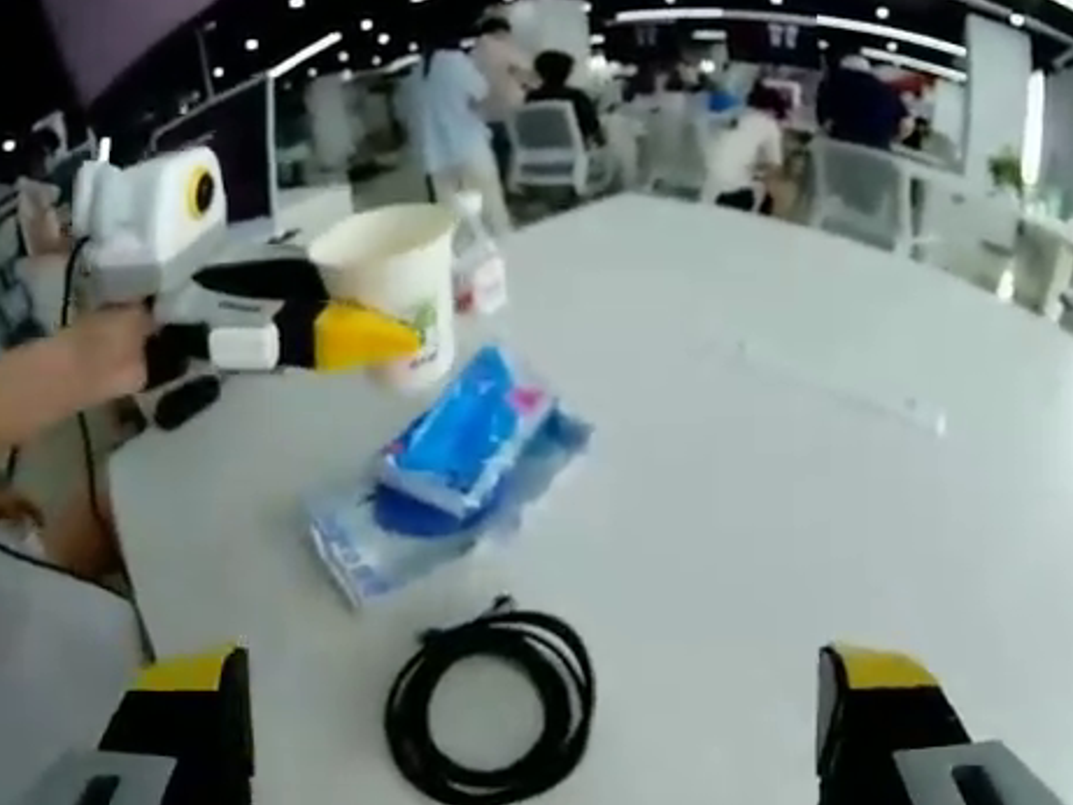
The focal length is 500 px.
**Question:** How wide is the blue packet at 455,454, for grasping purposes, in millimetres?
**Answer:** 72 mm.

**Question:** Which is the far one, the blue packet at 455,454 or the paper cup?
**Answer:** The blue packet.

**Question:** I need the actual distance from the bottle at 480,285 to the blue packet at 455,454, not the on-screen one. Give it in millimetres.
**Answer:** 176 mm.

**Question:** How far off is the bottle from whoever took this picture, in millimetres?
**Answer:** 438 mm.

